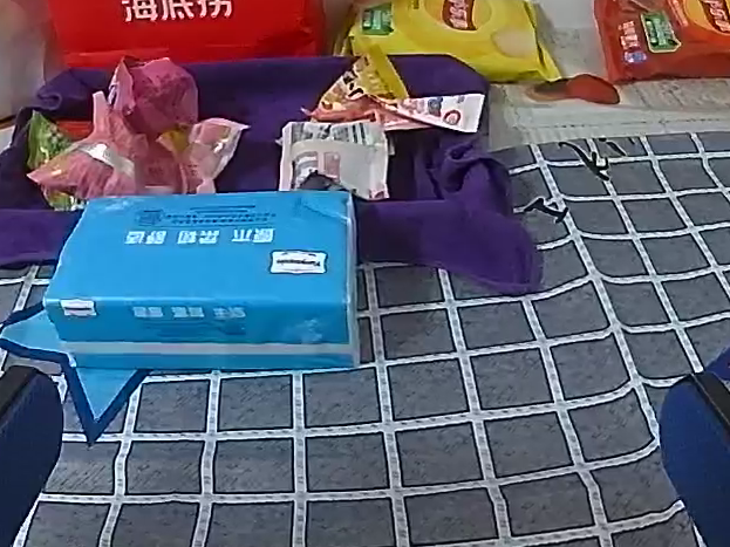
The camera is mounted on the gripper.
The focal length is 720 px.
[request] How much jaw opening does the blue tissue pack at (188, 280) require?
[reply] 9.3 cm
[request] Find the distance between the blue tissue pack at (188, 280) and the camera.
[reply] 33.9 cm
